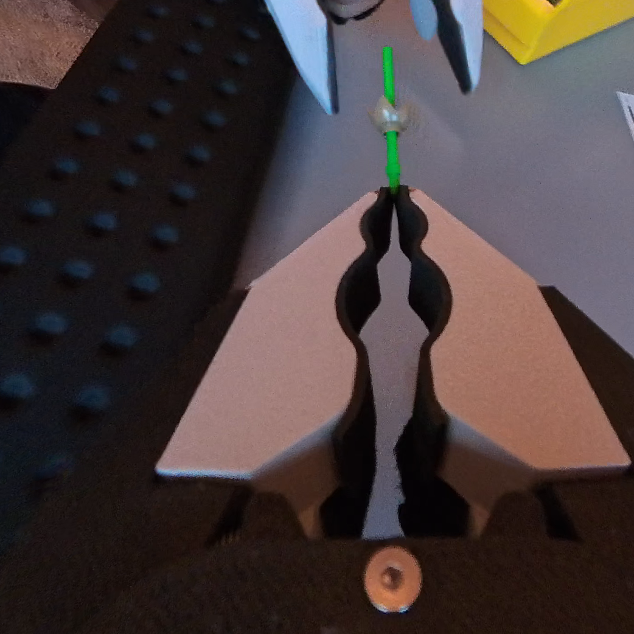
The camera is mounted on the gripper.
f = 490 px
1. Identify whichever of the spot at [306, 327] and the thin green lego stem at [391, 153] lies farther from the camera.
a) the thin green lego stem at [391, 153] b) the spot at [306, 327]
a
2. Identify whichever of the spot at [533, 125] and the spot at [52, 285] lies farther from the camera.
a) the spot at [533, 125] b) the spot at [52, 285]
a
3. Identify whichever of the grey table at [576, 159] and the spot at [486, 483] lies farther from the camera.
a) the grey table at [576, 159] b) the spot at [486, 483]
a
4. Identify whichever of the spot at [153, 132] and the spot at [41, 296] lies farther from the camera.
a) the spot at [153, 132] b) the spot at [41, 296]
a
5. What's the camera's distance to the spot at [554, 102]?
a) 18 inches b) 12 inches
b
